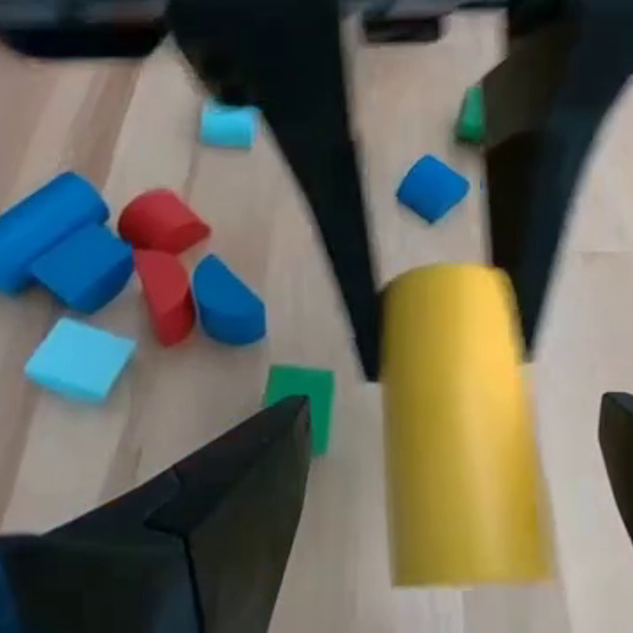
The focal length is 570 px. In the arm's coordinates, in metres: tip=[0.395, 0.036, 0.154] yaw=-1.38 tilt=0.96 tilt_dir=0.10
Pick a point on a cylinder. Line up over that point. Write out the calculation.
Cylinder: pixel (461, 422)
Where the gripper would land: (451, 415)
Gap right in the picture ≈ 0.001 m
Gap up in the picture ≈ -0.003 m
Picture right, in the arm's axes = (cos(yaw), sin(yaw)) = (cos(-1.38), sin(-1.38)) = (0.190, -0.982)
Picture up, in the arm's axes = (-sin(yaw), cos(yaw)) = (0.982, 0.190)
Move = gap right * picture right + gap up * picture up = 0.001 * (0.190, -0.982) + (-0.003) * (0.982, 0.190) = (-0.003, -0.002) m
New position = tip + move = (0.395, 0.036) + (-0.003, -0.002) = (0.392, 0.034) m
Distance to move = sqrt((-0.003)^2 + (-0.002)^2) = 0.004 m
Lined up to begin with (within 0.02 m)? 0.004 < 0.02, so yes
